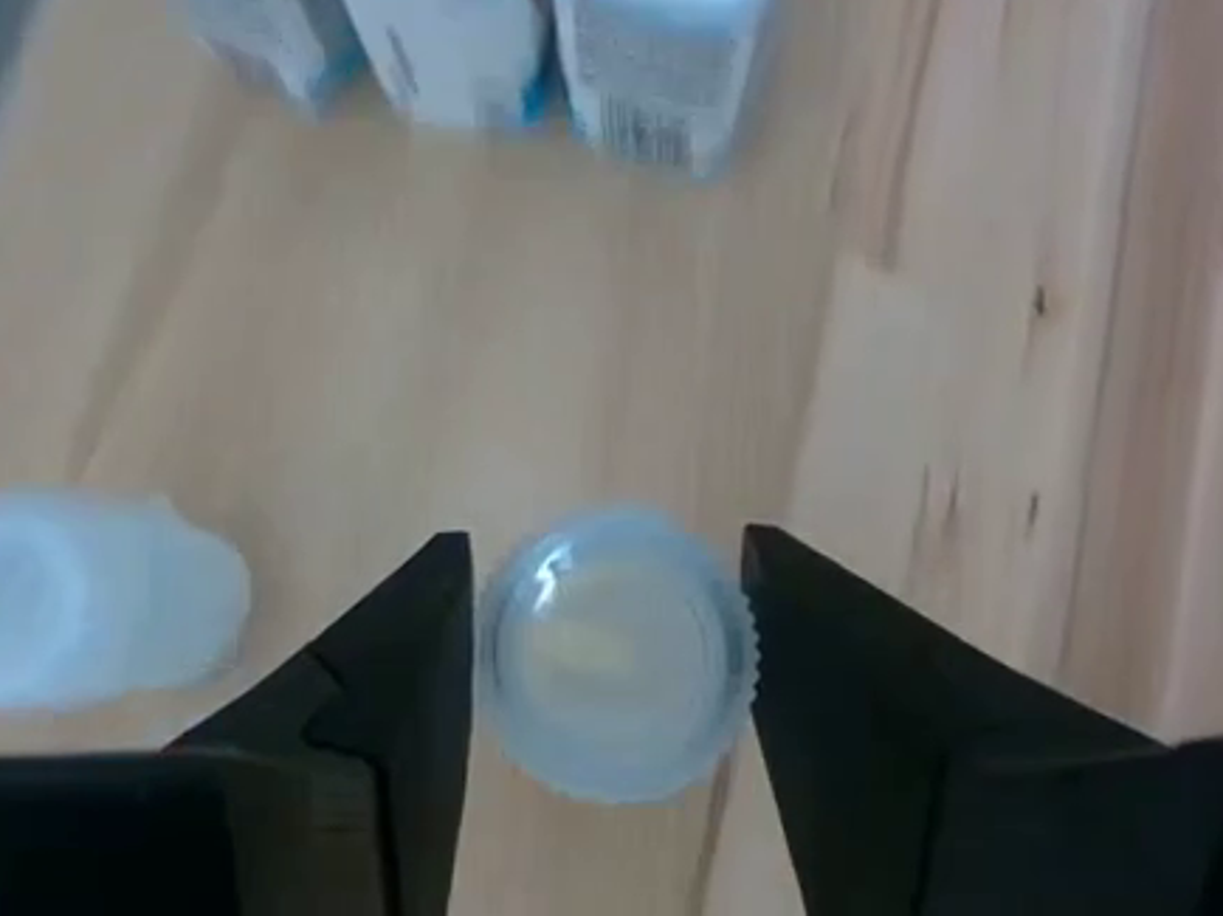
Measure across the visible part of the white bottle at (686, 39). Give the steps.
True size ≈ 3.6 cm
Edges: (559, 39), (767, 39)
Size in pixels = 767 - 559 = 208 px
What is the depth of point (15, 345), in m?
0.206
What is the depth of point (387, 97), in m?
0.209
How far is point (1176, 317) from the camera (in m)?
0.324
